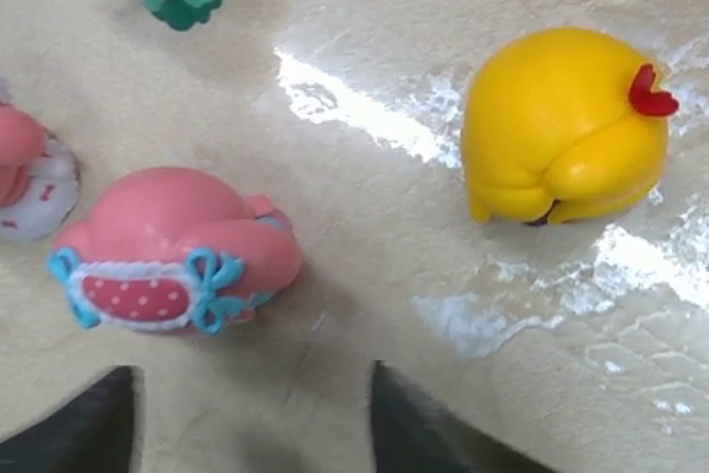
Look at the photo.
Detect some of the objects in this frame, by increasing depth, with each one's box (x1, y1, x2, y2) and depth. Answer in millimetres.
- yellow hair figurine: [462, 28, 679, 224]; 115 mm
- pink hair figurine: [49, 168, 302, 334]; 143 mm

